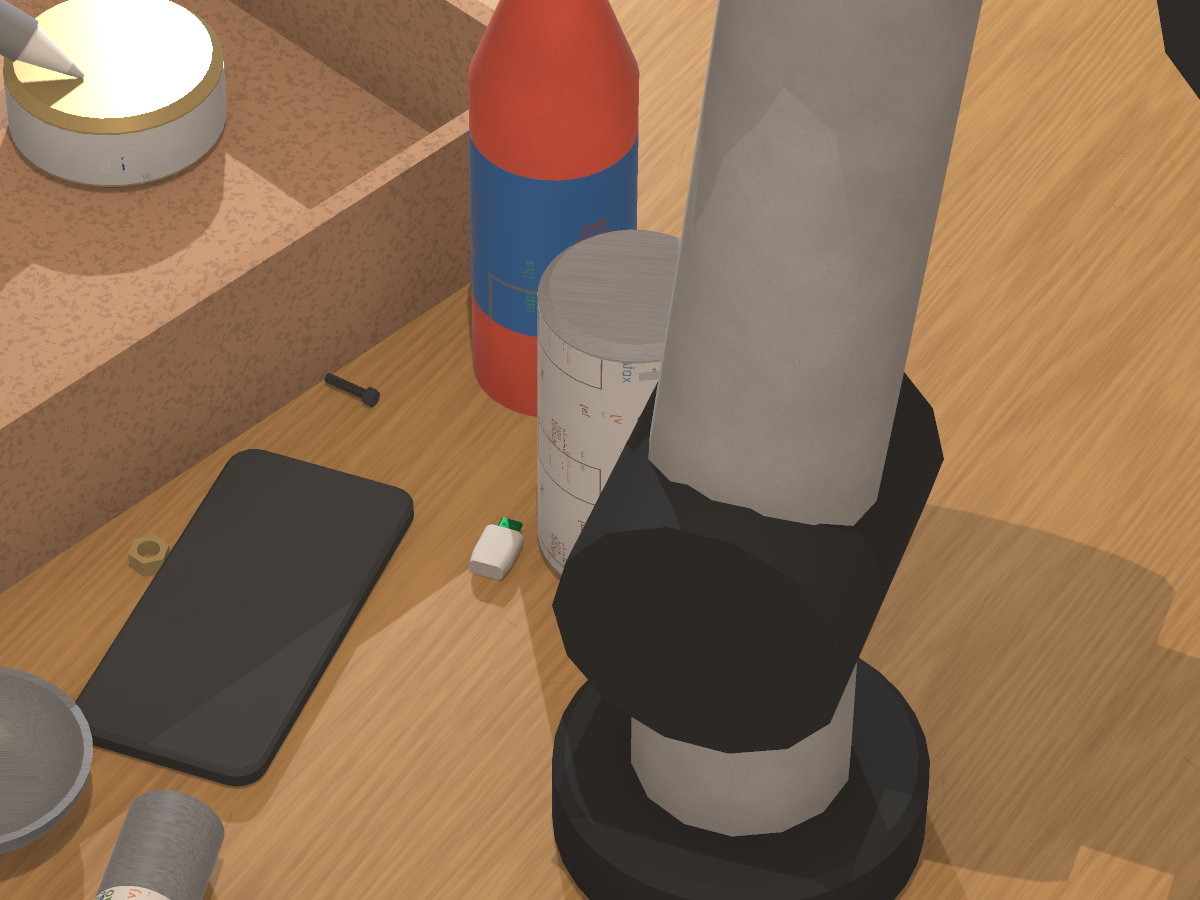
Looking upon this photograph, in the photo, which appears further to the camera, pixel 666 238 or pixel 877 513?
pixel 666 238

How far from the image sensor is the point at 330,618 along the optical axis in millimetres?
1599

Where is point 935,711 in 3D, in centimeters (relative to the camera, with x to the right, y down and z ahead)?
(11.5, 9.0, 158.1)

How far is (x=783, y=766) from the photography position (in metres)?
1.472

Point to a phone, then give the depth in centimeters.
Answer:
[244, 616], 159.9 centimeters

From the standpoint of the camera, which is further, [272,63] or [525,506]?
[272,63]

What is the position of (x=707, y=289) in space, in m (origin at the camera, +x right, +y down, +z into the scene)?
(0.031, -0.047, 1.340)

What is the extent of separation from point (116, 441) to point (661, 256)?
0.688 ft

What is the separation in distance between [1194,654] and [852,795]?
162 mm

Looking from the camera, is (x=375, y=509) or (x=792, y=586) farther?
(x=375, y=509)

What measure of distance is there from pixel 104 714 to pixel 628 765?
0.610ft

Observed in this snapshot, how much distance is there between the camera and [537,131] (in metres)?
1.589

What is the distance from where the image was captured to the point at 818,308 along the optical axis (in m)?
1.326

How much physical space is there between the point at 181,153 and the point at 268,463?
6.62 inches

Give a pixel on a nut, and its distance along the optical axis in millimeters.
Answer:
[148, 548], 1630 millimeters

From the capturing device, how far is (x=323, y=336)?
1.684 m

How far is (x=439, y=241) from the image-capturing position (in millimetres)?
1708

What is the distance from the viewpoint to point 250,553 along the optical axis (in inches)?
63.84

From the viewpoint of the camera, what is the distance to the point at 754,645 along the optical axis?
1404 mm
